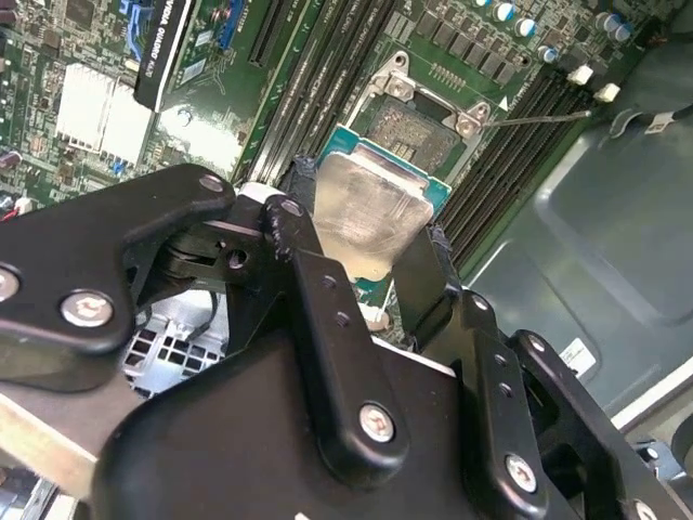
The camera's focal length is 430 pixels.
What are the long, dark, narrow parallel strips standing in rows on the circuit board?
Memory module slots
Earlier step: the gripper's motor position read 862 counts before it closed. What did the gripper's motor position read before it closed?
862 counts
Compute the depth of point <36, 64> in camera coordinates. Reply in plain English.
That's 22.6 centimeters.
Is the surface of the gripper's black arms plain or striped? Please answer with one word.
Plain
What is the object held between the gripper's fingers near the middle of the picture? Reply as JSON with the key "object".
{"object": "cpu"}
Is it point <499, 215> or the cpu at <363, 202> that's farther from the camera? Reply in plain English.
Point <499, 215> is more distant.
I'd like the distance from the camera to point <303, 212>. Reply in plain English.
I'd estimate 11.3 centimeters.
